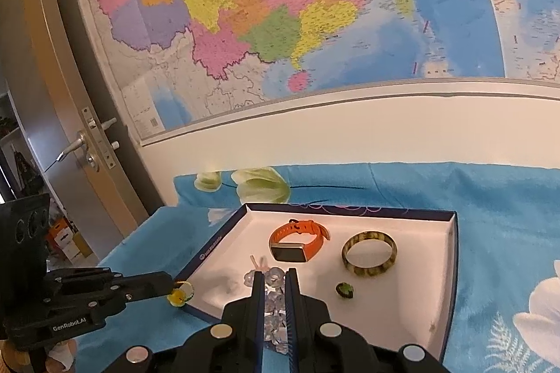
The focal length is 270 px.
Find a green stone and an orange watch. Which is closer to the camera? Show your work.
Green stone: pixel (345, 290), depth ≈ 24.5 cm
Orange watch: pixel (284, 250), depth ≈ 30.8 cm
Comparison: 24.5 < 30.8
Closer: green stone
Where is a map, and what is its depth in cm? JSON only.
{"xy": [220, 12], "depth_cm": 32.3}
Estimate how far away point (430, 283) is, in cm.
22.2
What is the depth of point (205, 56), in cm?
39.1
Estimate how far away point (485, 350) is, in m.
0.145
